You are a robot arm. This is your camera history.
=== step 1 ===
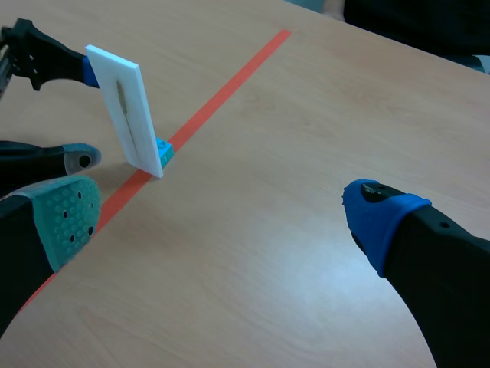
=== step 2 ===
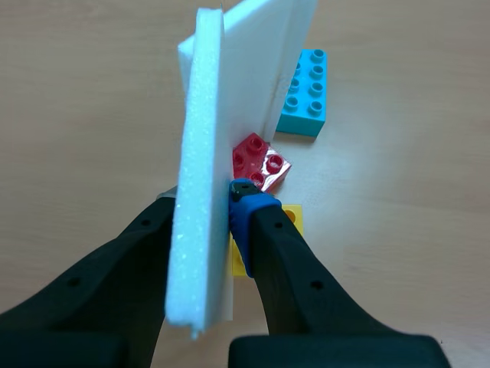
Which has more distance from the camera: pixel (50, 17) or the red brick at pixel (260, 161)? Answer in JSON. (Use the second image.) {"estimate": "pixel (50, 17)"}
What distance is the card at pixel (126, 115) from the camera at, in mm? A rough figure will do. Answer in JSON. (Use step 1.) {"estimate_mm": 280}
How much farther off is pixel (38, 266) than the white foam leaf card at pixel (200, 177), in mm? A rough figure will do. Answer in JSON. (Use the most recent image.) {"estimate_mm": 100}
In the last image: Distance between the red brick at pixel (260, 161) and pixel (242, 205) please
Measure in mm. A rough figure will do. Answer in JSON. {"estimate_mm": 85}
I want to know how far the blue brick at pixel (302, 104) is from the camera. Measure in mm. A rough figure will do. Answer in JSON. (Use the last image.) {"estimate_mm": 207}
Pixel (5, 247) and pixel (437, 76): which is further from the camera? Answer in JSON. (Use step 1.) {"estimate": "pixel (437, 76)"}
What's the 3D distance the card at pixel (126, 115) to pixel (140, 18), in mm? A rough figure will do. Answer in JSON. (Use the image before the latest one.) {"estimate_mm": 352}
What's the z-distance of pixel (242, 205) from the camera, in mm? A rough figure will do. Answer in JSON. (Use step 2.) {"estimate_mm": 105}
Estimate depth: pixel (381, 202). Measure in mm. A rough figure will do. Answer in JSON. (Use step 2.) {"estimate_mm": 206}
